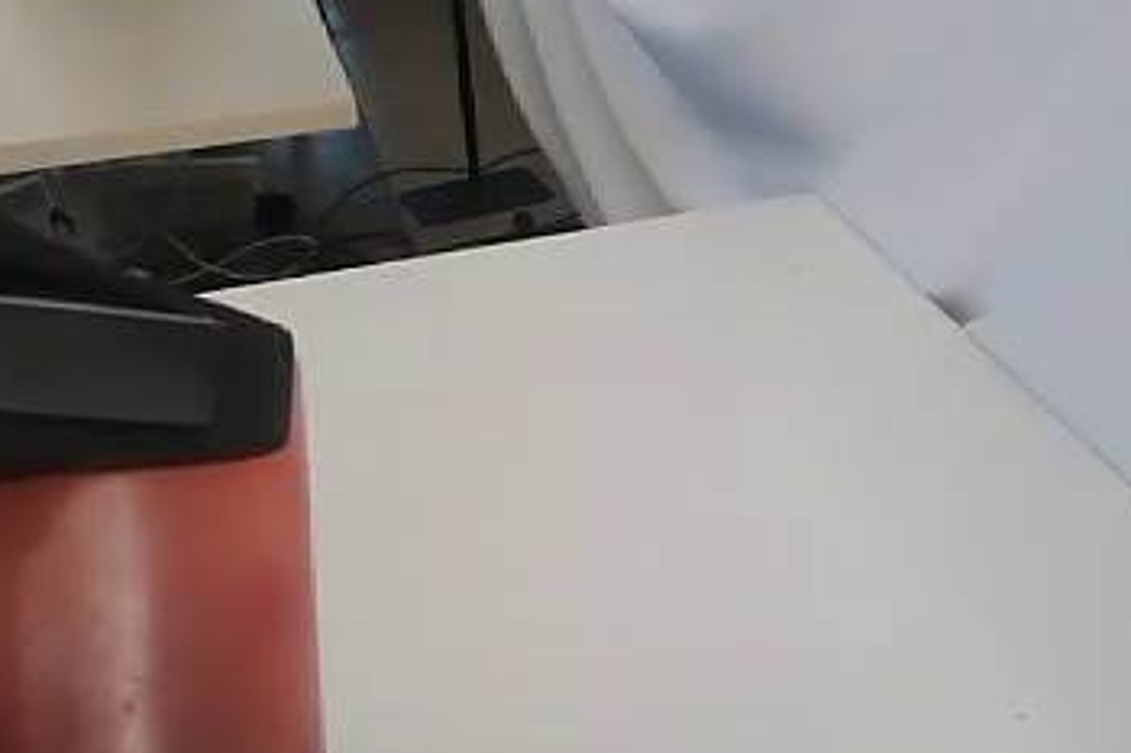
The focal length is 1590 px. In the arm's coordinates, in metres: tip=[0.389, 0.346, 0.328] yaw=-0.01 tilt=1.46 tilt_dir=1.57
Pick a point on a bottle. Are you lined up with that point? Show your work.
Bottle: pixel (111, 738)
Going straight down, the gripper lands: below the picture
Error right in the picture ~ -0.069 m
Error up in the picture ~ 0.090 m
Picture right, in the arm's axes = (cos(yaw), sin(yaw)) = (cos(-0.01), sin(-0.01)) = (1.000, -0.010)
Picture up, in the arm's axes = (-sin(yaw), cos(yaw)) = (0.010, 1.000)
Move = error right * picture right + error up * picture up = -0.069 * (1.000, -0.010) + 0.090 * (0.010, 1.000) = (-0.068, 0.091) m
Goal = tip + move = (0.389, 0.346) + (-0.068, 0.091) = (0.321, 0.437) m
Length of the move = sqrt((-0.068)**2 + 0.091**2) = 0.114 m
Lined up (within 0.02 m)? 0.114 >= 0.02, so no
